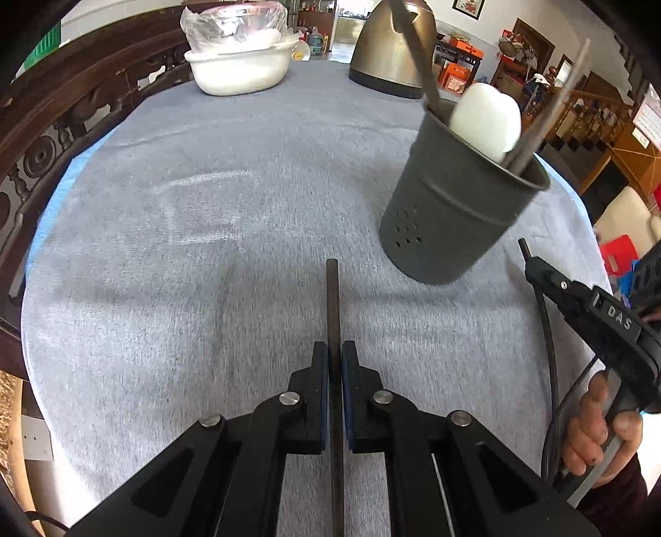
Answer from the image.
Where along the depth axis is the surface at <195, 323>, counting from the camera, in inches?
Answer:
~5.2 inches
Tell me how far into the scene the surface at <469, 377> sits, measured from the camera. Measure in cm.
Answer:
~14.2 centimetres
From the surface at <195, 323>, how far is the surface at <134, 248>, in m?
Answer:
~0.084 metres
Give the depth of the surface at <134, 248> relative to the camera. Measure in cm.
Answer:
~14.6 centimetres
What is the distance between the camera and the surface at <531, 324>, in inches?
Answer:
~6.7 inches
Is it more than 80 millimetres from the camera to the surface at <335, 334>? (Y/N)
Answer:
Y
